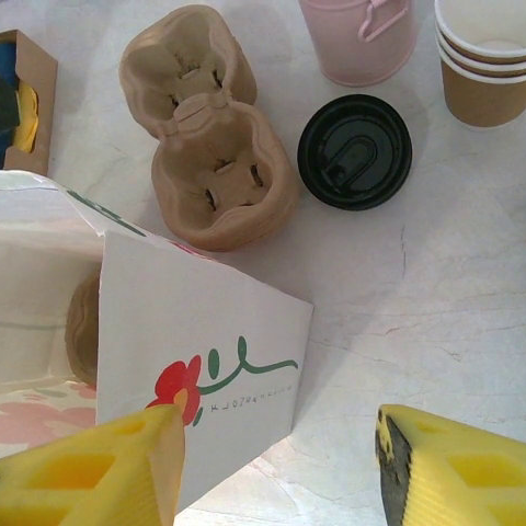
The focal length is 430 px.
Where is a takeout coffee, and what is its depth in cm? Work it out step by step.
Location: (354, 151)
Edge pixels: (313, 195), (396, 112)
Span in pixels = sqrt((396 - 313)^2 + (195 - 112)^2) = 117 px
Real span ≈ 9.0 cm
Depth = focal length * real span / span in pixels = 430 * 9.0 / 117 = 33.1 cm
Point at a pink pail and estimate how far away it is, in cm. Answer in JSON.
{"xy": [356, 45], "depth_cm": 34.6}
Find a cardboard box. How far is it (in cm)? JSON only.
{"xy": [42, 77], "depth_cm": 50.5}
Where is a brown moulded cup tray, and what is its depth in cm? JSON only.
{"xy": [214, 164], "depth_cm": 37.6}
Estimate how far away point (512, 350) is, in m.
0.319
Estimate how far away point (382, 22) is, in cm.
32.6
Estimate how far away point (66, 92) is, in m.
0.519
